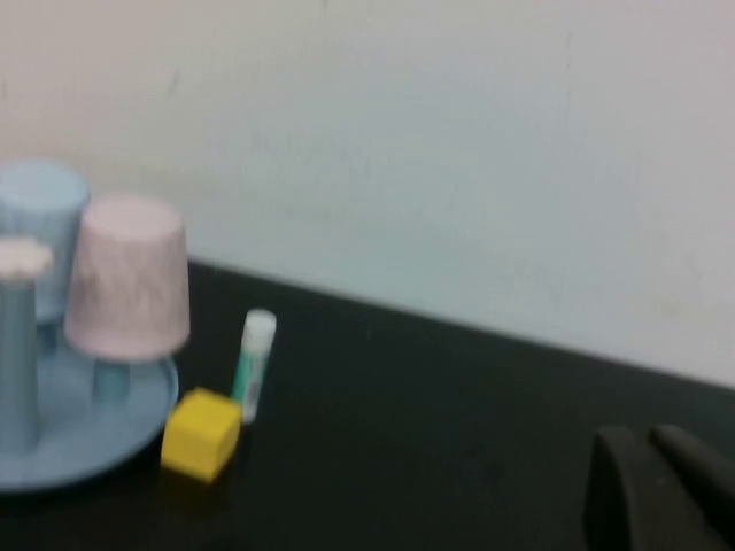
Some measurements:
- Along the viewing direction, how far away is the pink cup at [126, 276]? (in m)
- Roughly 0.355 m
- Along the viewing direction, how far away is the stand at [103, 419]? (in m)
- Roughly 0.394 m
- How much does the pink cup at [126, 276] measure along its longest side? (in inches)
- Roughly 3.6 in
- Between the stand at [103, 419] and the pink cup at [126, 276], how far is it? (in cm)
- Roughly 9.3 cm
